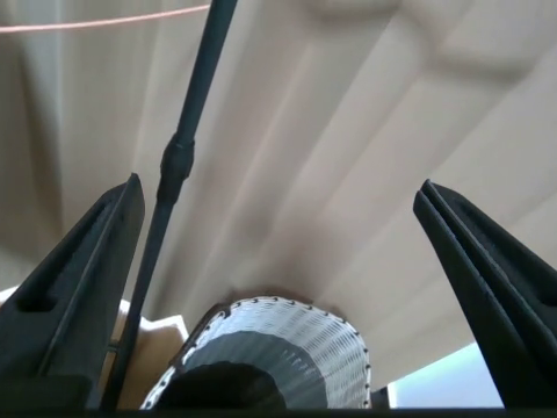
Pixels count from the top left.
(1) Quick one: the surface at (134, 364) or the surface at (267, 115), which is farther out from the camera? Format: JSON
Solution: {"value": "surface at (134, 364)"}
(2) please estimate depth for the surface at (138, 35)
Give it in centimetres. Format: JSON
Solution: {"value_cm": 51.8}
(3) How far does the surface at (555, 252) lie from the point of view of this shot (centimetres)? Format: JSON
Solution: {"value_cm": 75.2}
